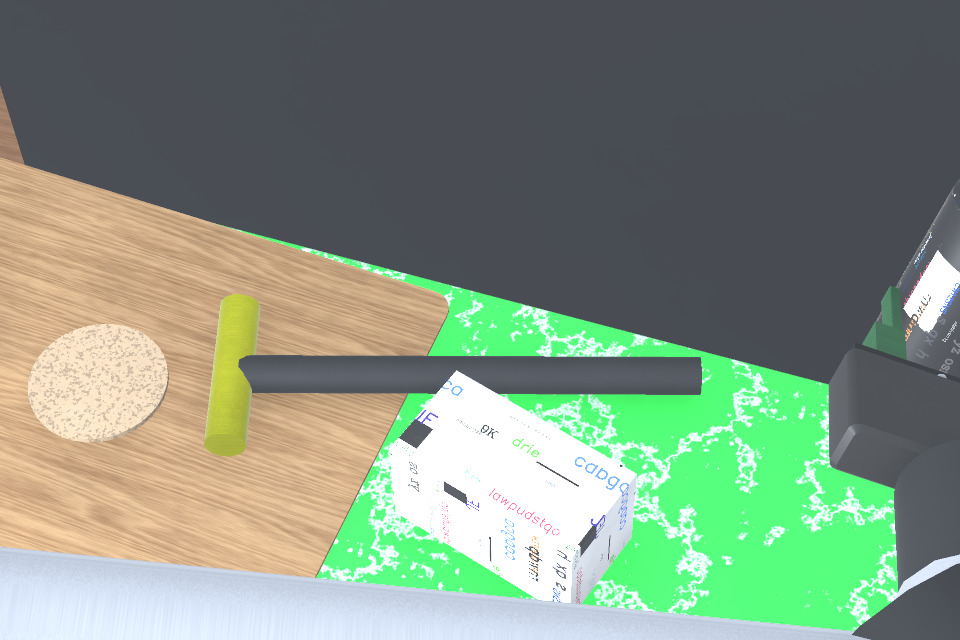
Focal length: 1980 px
From where the camera stands, is the box near x=512, y=491 or the spot at pixel x=85, y=295 closer?
Answer:
the box near x=512, y=491
Judging from the image, how far is the box near x=512, y=491 from the spot at pixel x=85, y=295?
Answer:
0.36 meters
Is the distance from the camera to the spot at pixel x=743, y=55 greater than the distance to the coaster near x=98, y=383?
Answer:
yes
In the actual world, the coaster near x=98, y=383 is how far from the hammer near x=408, y=374?
Answer:
0.21 meters
Work out how far the hammer near x=408, y=374 is from the camera's viewpoint.
Answer:
1.27 meters
Along the viewing direction, how far away is the spot at pixel x=655, y=369?
Answer:
1.27 meters
Of the spot at pixel x=558, y=436 and the spot at pixel x=775, y=212, which has the smaller depth?
Answer:
the spot at pixel x=558, y=436
Is the spot at pixel x=571, y=529 less than 0.6 meters out from the lens?
Answer:
no
